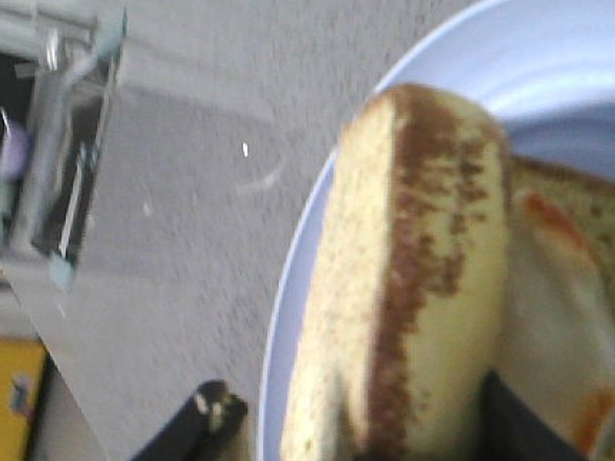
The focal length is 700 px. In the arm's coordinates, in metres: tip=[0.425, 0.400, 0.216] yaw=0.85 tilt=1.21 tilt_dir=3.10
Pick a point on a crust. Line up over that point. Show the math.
Crust: at (402, 340)
Going straight down, the gripper lands at: (351, 430)
Gap right in the picture ≈ 0.024 m
Gap up in the picture ≈ 0.008 m
Picture right, in the arm's axes = (cos(yaw), sin(yaw)) = (cos(0.85), sin(0.85)) = (0.660, 0.751)
Picture up, in the arm's axes = (-sin(yaw), cos(yaw)) = (-0.751, 0.660)
Move = gap right × picture right + gap up × picture up = 0.024 × (0.660, 0.751) + 0.008 × (-0.751, 0.660) = (0.010, 0.023) m
Goal = tip + move = (0.425, 0.400) + (0.010, 0.023) = (0.435, 0.423) m
Length of the move = √(0.010² + 0.023²) = 0.025 m
Lined up to begin with (within 0.02 m)? 0.025 ≥ 0.02, so no
